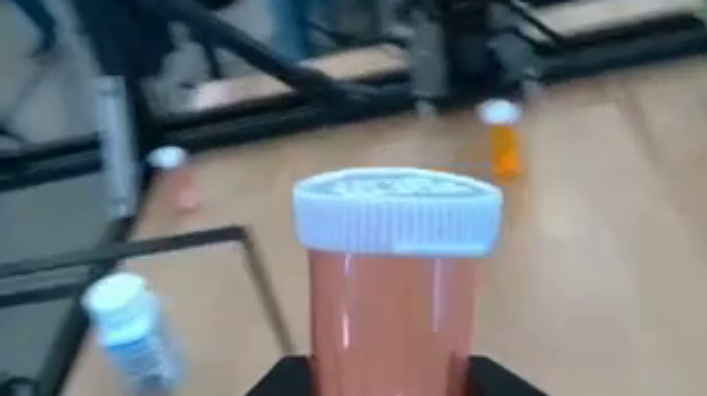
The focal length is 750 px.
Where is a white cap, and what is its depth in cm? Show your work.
Location: (387, 211)
Edge pixels: (293, 206), (501, 216)
Size in the image = sqrt((501 - 293)^2 + (216 - 206)^2) = 208 px
Physical size: about 2.6 cm
Depth = focal length * physical size / size in the image = 750 * 2.6 / 208 = 9.4 cm
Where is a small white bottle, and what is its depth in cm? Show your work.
Location: (122, 305)
Edge pixels: (111, 274), (157, 394)
Size in the image = sqrt((157 - 111)^2 + (394 - 274)^2) = 129 px
Physical size: about 9.3 cm
Depth = focal length * physical size / size in the image = 750 * 9.3 / 129 = 54.1 cm
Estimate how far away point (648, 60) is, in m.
0.727
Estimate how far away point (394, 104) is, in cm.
77.8
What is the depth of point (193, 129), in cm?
85.4
